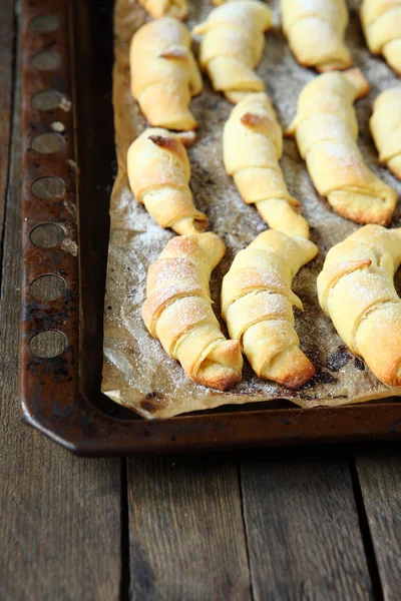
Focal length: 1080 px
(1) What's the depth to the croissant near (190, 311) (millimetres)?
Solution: About 617 mm
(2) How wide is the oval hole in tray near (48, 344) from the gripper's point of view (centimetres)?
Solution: About 2.2 cm
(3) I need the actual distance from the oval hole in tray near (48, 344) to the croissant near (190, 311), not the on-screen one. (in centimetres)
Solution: About 8.5 cm
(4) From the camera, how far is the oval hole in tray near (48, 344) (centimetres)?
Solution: About 62.2 cm
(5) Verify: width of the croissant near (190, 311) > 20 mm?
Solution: Yes
